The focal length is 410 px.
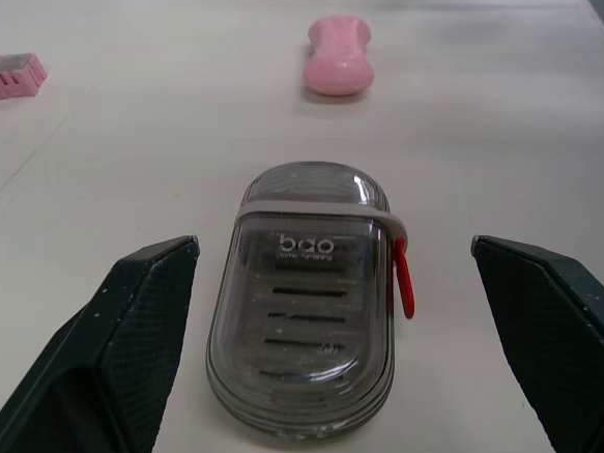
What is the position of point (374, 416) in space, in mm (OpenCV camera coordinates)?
(25, 66, 141)

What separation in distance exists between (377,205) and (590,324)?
114 millimetres

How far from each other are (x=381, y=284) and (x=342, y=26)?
0.244 metres

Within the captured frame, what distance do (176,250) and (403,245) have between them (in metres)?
0.099

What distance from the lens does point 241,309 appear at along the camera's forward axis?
0.143m

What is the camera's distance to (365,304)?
0.141 meters

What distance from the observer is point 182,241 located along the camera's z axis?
0.094m

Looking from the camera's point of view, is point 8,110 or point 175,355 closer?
point 175,355

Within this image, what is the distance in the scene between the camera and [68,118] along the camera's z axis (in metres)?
0.295

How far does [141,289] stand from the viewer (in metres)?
0.067

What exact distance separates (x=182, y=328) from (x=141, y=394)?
0.072ft

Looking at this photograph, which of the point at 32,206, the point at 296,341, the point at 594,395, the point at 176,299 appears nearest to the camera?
the point at 594,395

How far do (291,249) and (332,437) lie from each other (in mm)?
68

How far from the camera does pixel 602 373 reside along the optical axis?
0.059 metres

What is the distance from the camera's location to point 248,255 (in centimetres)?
15.8

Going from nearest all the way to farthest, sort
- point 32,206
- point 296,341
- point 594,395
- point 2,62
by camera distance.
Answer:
point 594,395 < point 296,341 < point 32,206 < point 2,62

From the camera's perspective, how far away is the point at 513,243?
0.295ft

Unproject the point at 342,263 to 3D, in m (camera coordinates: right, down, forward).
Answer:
(0.015, 0.014, 0.152)

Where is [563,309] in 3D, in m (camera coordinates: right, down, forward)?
(0.043, 0.014, 0.067)

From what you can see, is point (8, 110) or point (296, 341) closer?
point (296, 341)

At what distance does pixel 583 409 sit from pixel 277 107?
25.9 cm

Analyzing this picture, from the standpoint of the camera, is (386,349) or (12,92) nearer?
(386,349)

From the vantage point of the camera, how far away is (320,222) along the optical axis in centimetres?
16.4
